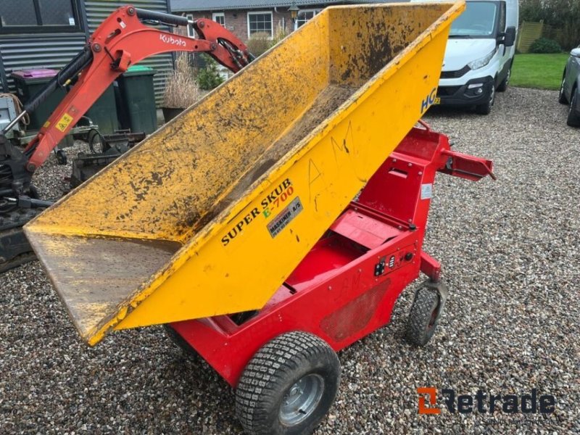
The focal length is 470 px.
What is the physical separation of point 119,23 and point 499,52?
7.62 m

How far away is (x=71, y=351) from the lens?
10.2 feet

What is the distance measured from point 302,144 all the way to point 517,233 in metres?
3.47

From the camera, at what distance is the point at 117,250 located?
9.12 feet

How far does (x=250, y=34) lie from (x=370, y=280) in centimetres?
2338

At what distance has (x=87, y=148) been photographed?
26.5 ft

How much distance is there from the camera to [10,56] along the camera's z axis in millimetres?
7926

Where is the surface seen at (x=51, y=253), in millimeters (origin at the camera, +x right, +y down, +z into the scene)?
(-1289, 194, 2541)

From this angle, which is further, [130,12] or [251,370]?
[130,12]

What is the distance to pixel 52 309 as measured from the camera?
3539 mm

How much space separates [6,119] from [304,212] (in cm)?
590

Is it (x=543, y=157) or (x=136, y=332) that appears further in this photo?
(x=543, y=157)

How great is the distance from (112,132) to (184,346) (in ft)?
22.4

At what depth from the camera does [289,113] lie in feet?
11.9

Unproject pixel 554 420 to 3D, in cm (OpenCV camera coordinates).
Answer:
(149, 114, 264)

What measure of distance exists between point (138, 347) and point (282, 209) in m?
1.64

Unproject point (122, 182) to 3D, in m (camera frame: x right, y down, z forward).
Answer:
(-1.03, -0.22, 2.88)

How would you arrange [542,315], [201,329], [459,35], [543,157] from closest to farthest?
1. [201,329]
2. [542,315]
3. [543,157]
4. [459,35]

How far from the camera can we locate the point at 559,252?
435cm

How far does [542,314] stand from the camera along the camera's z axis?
11.4 feet

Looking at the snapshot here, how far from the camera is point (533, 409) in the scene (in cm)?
270

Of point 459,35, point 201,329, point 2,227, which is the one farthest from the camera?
point 459,35

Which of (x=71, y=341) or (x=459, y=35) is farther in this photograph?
(x=459, y=35)
